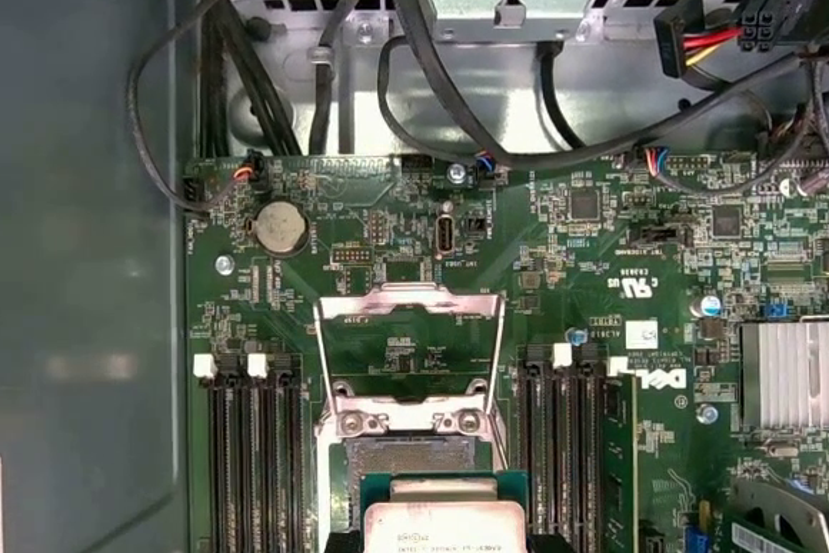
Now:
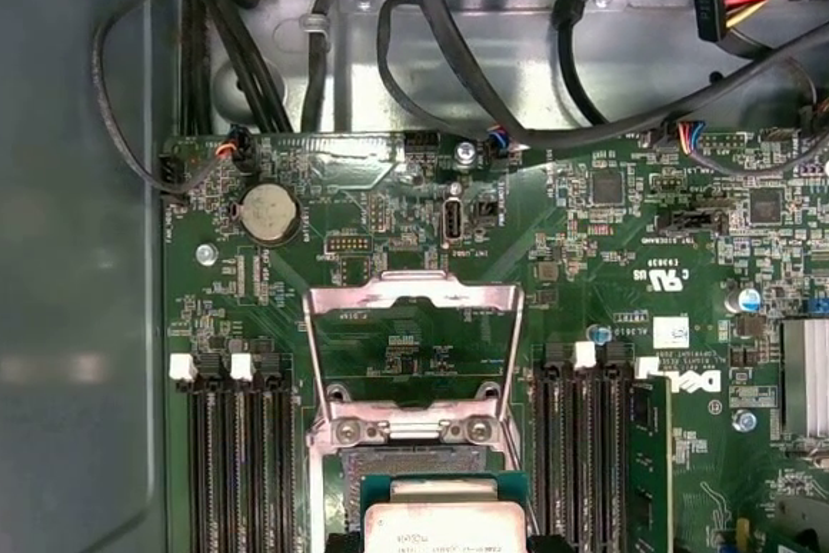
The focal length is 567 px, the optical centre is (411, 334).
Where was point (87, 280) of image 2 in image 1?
[124, 290]
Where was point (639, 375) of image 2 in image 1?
[610, 372]
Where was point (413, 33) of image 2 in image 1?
[410, 65]
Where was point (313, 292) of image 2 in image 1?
[322, 300]
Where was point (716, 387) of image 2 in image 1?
[682, 384]
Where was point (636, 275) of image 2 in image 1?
[610, 283]
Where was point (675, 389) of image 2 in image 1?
[645, 385]
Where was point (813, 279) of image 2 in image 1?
[769, 287]
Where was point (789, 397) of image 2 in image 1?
[747, 393]
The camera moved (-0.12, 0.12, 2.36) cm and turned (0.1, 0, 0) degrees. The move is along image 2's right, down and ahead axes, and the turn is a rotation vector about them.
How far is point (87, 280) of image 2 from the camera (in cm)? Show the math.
In image 1: (124, 290)
Lens distortion: small
Corrected for the turn = (124, 290) rotated by (-0.1, 0, 0) degrees = (124, 291)
Disparity in x = 124 - 87 = 37 px
Pixels from centre = 124 - 411 = -287 px
Depth = (focal length × move right - pixels from centre × move ahead) / disparity = (567 × (-0.12) - (-287) × 2.36) / 37 = (-68.04 - (-677.32)) / 37 = 609.28 / 37 = 16.5 cm
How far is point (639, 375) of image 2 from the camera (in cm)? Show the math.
In image 1: (610, 372)
Lens distortion: small
Corrected for the turn = (610, 372) rotated by (-0.1, 0, 0) degrees = (610, 373)
Disparity in x = 610 - 639 = -29 px
Pixels from centre = 610 - 411 = 199 px
Depth = (focal length × move right - pixels from centre × move ahead) / disparity = (567 × (-0.12) - 199 × 2.36) / (-29) = (-68.04 - 469.64) / (-29) = -537.68 / (-29) = 18.5 cm
